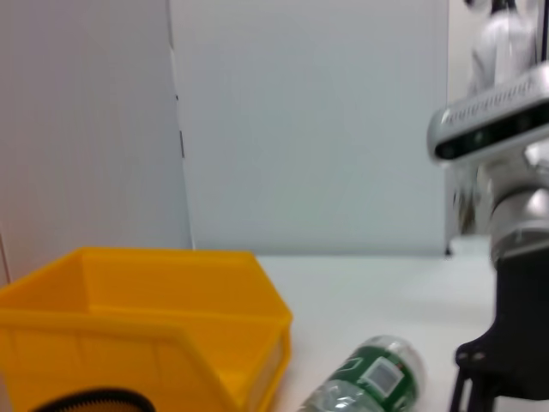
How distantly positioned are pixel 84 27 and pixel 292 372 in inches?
17.06

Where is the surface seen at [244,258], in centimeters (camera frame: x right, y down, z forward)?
(-2.1, 4.6, 46.9)

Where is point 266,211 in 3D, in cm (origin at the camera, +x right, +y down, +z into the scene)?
(-0.4, 0.6, 82.8)

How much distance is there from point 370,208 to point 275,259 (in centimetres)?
16.4

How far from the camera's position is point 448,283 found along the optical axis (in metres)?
0.665

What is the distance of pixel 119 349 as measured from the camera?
0.372 m

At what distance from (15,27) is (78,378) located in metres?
0.319

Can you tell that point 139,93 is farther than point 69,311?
Yes

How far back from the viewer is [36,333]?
1.287ft

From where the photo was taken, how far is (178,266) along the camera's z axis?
49.2cm

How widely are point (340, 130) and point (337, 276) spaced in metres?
0.214

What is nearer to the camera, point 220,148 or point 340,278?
point 340,278

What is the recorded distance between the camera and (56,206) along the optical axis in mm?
541

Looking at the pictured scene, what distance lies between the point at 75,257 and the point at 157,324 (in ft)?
0.657

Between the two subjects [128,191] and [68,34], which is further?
[128,191]

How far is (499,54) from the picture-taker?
66.49 inches

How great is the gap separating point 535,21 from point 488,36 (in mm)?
167

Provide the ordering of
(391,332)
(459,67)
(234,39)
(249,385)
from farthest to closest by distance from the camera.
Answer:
(459,67), (234,39), (391,332), (249,385)

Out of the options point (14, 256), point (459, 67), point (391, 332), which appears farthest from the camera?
point (459, 67)

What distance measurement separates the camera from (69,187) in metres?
0.564

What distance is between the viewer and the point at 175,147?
820 millimetres

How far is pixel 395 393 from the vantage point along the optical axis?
37.7 cm

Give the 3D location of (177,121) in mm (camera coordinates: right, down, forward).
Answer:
(-145, -137, 826)
